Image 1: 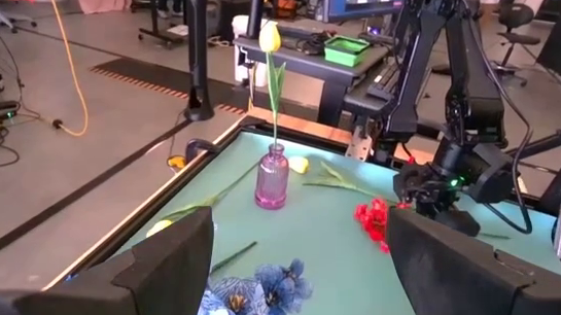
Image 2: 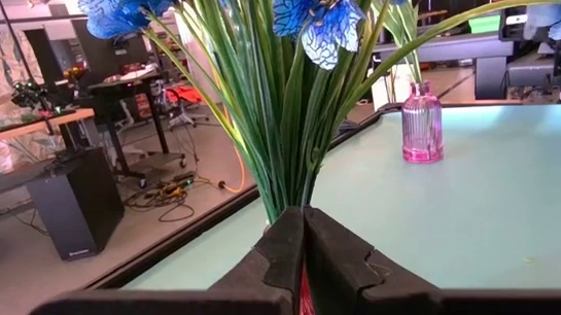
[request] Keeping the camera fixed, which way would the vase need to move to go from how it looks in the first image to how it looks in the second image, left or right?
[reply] right
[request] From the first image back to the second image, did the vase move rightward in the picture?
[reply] yes
